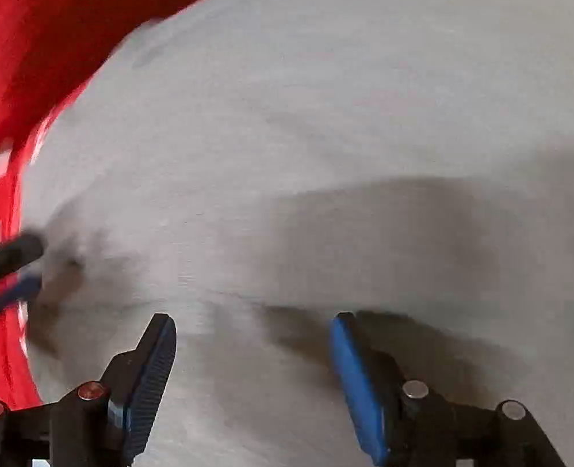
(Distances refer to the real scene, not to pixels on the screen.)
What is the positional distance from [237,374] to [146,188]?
0.11 meters

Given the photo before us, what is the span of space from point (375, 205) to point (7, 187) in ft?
1.83

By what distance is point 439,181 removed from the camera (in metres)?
0.11

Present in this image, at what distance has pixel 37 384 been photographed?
24.7 centimetres

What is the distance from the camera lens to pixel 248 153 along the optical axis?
15.4 cm

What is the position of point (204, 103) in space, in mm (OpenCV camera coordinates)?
(-43, -70, 178)

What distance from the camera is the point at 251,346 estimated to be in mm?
146

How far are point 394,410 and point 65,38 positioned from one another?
0.32 metres

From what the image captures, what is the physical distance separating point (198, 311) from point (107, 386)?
8.0 cm

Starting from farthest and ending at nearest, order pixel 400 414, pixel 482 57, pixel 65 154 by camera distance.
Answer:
pixel 65 154
pixel 482 57
pixel 400 414

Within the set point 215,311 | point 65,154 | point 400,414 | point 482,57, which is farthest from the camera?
point 65,154

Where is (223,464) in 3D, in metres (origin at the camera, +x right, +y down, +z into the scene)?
(-0.030, 0.118, 0.151)

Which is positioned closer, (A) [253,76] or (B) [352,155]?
(B) [352,155]

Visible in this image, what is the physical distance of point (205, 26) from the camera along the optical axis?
0.649 feet

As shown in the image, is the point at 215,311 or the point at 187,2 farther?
the point at 187,2

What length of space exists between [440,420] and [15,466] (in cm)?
9.5

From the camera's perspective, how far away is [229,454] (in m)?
0.15

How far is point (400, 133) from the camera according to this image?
122 mm

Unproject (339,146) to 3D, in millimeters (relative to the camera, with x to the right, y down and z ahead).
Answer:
(20, -33, 133)

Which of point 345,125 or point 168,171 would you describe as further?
point 168,171

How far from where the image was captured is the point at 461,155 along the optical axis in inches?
4.35

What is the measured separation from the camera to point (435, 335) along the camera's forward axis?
114 mm

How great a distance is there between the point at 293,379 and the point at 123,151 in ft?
0.56
